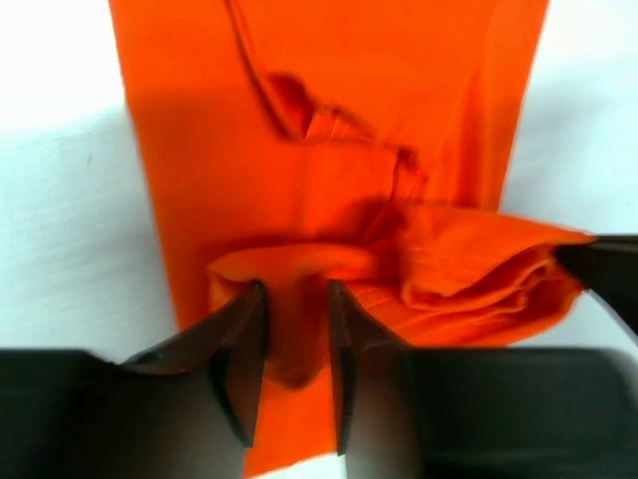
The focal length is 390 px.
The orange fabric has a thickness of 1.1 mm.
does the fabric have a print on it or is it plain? plain, with folds and creases
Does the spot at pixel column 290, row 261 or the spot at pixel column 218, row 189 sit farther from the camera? spot at pixel column 218, row 189
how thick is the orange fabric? 1.1 mm
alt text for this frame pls A robot gripper's dark jaws over a crumpled bright orange cloth on a pale surface.
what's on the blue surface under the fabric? The surface under the fabric is white or pale grey, not blue.
